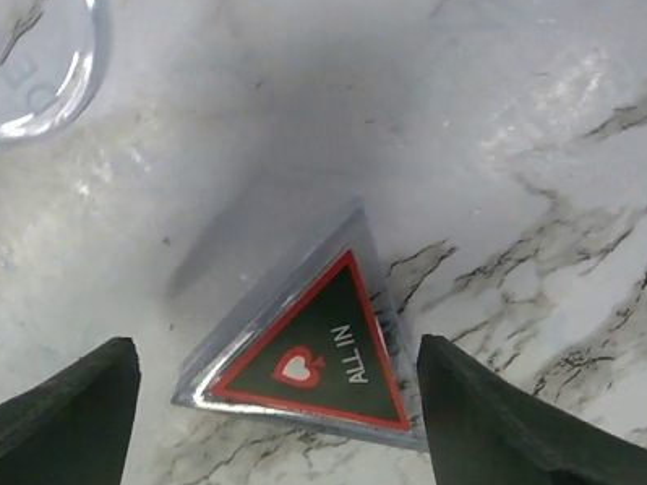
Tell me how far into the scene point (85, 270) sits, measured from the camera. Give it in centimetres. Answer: 16.1
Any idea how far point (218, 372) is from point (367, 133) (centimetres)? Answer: 7.5
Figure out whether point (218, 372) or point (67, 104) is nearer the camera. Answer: point (67, 104)
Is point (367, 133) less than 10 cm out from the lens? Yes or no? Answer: no
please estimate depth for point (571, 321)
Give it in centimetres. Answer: 16.5
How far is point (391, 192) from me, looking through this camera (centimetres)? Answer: 15.4
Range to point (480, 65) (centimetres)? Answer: 14.4
